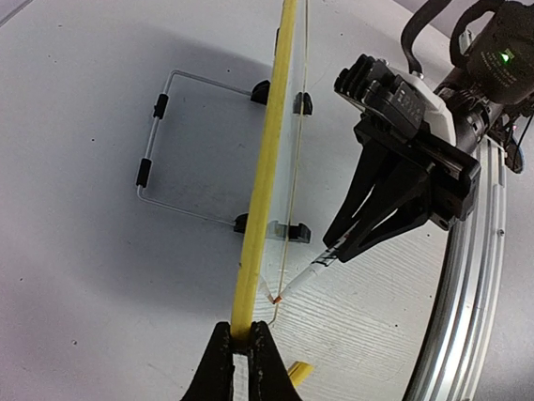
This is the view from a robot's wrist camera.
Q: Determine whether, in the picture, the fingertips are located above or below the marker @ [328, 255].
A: Below
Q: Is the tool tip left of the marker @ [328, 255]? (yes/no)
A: Yes
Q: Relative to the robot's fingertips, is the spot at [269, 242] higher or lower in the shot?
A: Higher
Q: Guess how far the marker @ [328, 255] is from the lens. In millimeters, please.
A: ~209 millimeters
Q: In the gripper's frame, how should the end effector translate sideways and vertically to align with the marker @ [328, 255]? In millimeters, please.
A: 57 millimeters right; 56 millimeters down
